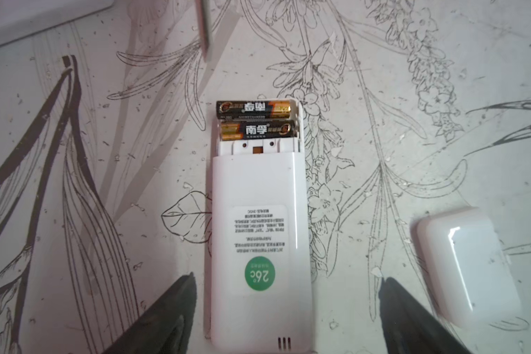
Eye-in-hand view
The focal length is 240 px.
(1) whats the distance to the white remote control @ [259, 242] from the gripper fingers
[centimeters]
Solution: around 3.4cm
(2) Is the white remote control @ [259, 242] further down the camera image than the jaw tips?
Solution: no
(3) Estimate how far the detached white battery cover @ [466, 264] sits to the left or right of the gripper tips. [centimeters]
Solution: right: 9.6cm
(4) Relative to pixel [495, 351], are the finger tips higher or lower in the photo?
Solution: higher
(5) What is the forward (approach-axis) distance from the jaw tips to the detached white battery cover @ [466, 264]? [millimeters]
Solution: around 24mm
